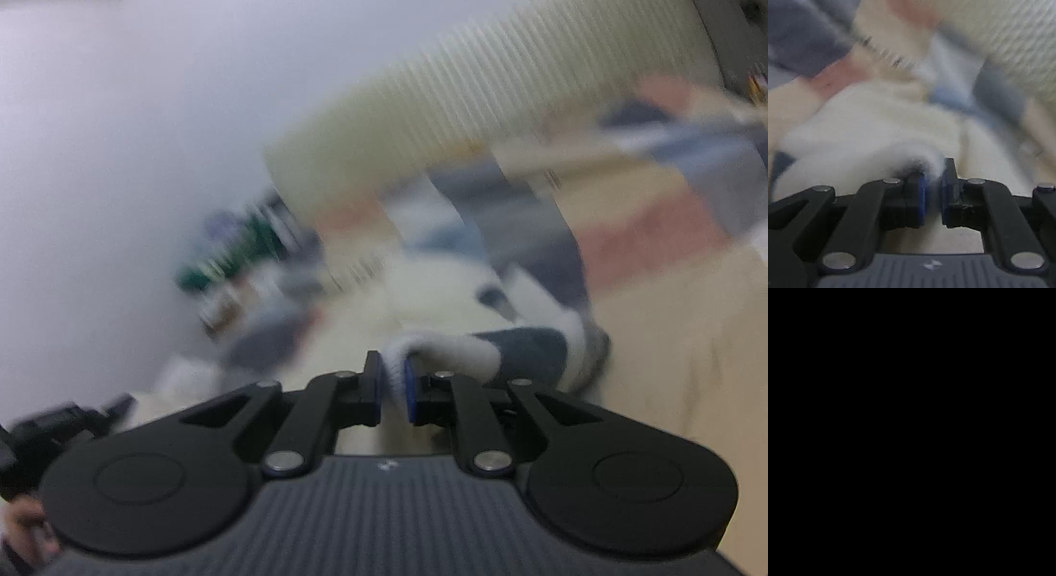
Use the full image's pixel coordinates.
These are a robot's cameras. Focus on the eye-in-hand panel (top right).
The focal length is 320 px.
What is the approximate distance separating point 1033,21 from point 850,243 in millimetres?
1372

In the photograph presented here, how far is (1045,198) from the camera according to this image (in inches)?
3.63

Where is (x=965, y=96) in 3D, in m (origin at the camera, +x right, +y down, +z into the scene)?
(0.156, -0.137, 0.923)

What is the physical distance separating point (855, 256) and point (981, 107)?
2.961ft

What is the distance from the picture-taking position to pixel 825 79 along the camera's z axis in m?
0.59

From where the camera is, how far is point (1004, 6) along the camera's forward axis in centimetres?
120.4

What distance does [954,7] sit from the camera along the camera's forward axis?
1.22 m

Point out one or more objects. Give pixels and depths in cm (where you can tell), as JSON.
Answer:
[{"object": "white folded cloth", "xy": [858, 131]}, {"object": "quilted cream headboard", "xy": [999, 3], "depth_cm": 120.1}]

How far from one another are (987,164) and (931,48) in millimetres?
517

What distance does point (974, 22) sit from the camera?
4.079 feet

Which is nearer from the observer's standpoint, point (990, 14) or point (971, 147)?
point (971, 147)

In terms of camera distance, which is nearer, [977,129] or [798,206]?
[798,206]

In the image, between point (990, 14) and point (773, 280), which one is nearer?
point (773, 280)

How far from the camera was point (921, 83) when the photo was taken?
0.83m

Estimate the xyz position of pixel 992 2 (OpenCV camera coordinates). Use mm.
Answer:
(329, -578, 1201)

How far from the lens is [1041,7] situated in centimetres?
119.0

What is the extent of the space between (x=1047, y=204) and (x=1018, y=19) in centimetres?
131.9

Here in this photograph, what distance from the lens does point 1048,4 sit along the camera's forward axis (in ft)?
3.88
